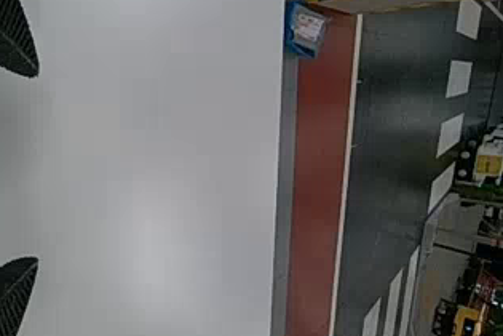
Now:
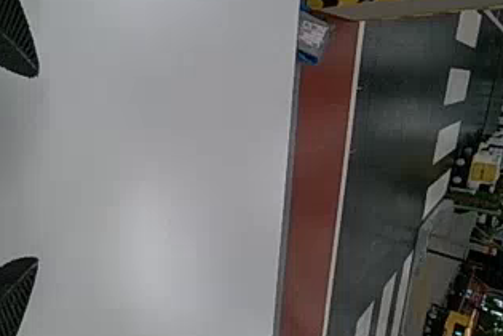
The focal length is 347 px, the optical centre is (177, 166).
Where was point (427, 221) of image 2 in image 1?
[432, 215]
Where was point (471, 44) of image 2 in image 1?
[473, 35]
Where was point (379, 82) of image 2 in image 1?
[378, 75]
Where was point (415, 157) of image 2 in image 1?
[417, 151]
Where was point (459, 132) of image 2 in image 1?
[462, 124]
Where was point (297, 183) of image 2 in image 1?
[298, 179]
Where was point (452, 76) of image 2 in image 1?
[453, 68]
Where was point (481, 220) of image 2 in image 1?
[488, 213]
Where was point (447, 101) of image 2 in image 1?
[449, 94]
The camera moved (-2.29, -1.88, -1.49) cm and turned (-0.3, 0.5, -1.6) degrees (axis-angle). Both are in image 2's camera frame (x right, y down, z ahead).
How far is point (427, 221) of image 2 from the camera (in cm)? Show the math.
In image 1: (432, 215)
Lens distortion: small
Without the rotation = (432, 215) rotated by (0.3, -0.5, 1.6) degrees = (426, 220)
Parallax in x = 426 - 427 = -1 px, too small to triangulate
Estimated depth ≈ 586.1 cm
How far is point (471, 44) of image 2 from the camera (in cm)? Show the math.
In image 1: (473, 35)
Lens distortion: small
Without the rotation = (473, 35) rotated by (0.3, -0.5, 1.6) degrees = (472, 42)
Parallax in y = 42 - 44 = -2 px, too small to triangulate
Estimated depth ≈ 611.6 cm
